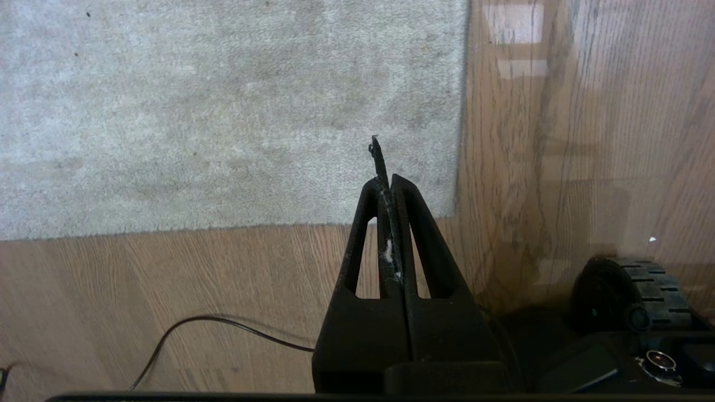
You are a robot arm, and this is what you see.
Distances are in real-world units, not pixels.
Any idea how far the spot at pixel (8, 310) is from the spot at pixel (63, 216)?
244 mm
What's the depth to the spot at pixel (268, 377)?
636 mm
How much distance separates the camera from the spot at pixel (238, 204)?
487 mm
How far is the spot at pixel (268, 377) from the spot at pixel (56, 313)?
372 mm
